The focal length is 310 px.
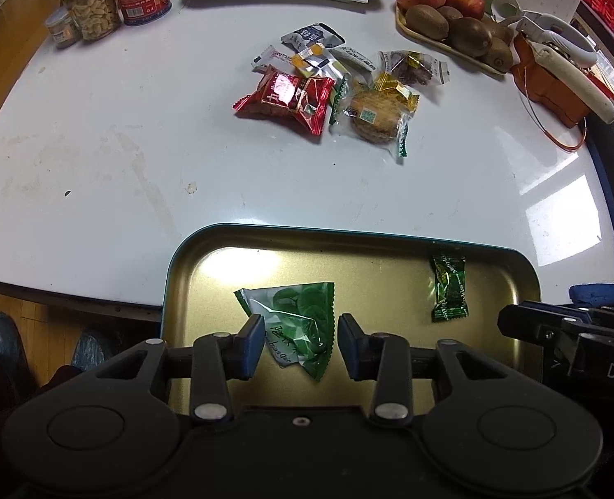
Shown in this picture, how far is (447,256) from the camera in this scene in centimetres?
24.0

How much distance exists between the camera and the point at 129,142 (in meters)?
0.25

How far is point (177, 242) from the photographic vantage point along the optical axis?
0.23 metres

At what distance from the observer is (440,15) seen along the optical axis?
30.1 centimetres

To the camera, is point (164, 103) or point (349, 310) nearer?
point (349, 310)

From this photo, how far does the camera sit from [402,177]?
27.1 cm

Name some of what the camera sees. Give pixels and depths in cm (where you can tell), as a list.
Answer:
- gold tray [382,244]: 23.4 cm
- wooden floor [7,51]
- counter [114,166]: 24.0 cm

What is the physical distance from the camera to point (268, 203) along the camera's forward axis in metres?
0.25

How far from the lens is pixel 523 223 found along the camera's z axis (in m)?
0.28

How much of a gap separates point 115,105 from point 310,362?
1.041ft

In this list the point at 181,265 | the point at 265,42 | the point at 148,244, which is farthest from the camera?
the point at 265,42

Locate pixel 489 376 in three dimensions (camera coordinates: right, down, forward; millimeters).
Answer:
(53, 37, 72)

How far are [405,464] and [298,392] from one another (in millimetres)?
179

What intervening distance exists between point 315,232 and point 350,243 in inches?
1.39

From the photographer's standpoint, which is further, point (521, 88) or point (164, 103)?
point (521, 88)

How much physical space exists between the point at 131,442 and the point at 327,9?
0.48 m

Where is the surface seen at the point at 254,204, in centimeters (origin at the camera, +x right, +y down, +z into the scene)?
(-4.3, -3.7, 24.7)

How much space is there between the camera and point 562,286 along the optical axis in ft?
0.88
